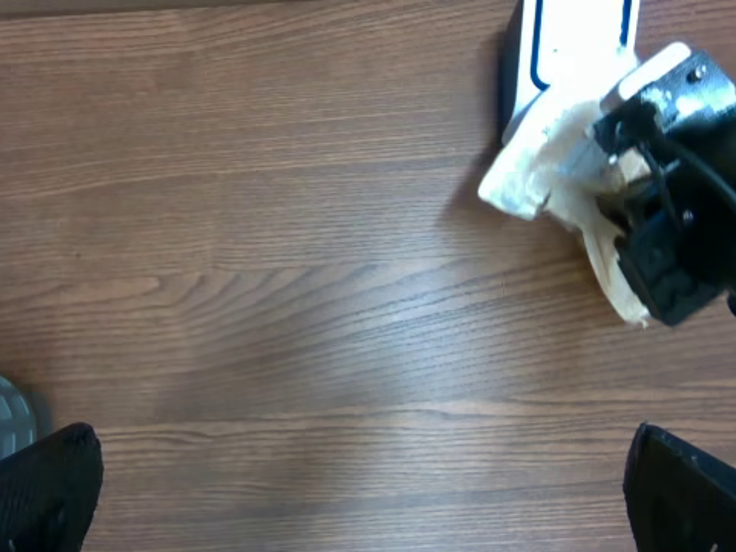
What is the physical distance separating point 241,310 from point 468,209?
0.21 meters

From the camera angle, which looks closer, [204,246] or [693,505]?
[693,505]

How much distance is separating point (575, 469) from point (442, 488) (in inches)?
4.37

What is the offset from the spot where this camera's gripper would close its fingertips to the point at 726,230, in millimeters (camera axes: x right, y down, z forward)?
(174, -56, 145)

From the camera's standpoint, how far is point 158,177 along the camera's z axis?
1.431ft

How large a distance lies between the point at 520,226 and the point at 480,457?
0.653ft

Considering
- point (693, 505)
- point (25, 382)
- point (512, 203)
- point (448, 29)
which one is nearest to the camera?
point (693, 505)

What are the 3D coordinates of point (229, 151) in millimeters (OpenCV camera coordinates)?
(-124, -111, 442)

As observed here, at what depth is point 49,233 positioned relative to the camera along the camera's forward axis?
1.398ft

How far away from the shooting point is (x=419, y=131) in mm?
449

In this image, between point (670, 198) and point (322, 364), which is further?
point (322, 364)

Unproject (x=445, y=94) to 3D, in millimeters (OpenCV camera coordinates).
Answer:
(70, -165, 455)

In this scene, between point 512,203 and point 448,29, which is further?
point 448,29

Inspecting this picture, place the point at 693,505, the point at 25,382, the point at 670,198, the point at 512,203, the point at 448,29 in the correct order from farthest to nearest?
the point at 448,29, the point at 25,382, the point at 512,203, the point at 670,198, the point at 693,505

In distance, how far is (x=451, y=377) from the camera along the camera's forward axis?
418 mm

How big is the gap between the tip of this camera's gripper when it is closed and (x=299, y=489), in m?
0.34

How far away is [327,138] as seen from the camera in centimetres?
44.6

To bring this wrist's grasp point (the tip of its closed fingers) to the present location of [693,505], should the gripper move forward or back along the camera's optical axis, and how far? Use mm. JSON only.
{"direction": "back", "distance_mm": 20}

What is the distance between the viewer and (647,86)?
0.24 m

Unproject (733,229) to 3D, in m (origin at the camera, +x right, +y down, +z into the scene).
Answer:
(0.171, -0.022, 0.236)

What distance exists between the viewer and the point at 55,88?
44.6 cm

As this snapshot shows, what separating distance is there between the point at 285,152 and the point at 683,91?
304 mm

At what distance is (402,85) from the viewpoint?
0.46m

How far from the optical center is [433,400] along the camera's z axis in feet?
1.36

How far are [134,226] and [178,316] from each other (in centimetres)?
9.0

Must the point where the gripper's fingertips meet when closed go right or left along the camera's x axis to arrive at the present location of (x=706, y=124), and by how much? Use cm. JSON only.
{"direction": "right", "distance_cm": 16.4}

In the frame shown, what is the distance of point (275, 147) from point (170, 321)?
0.18 meters
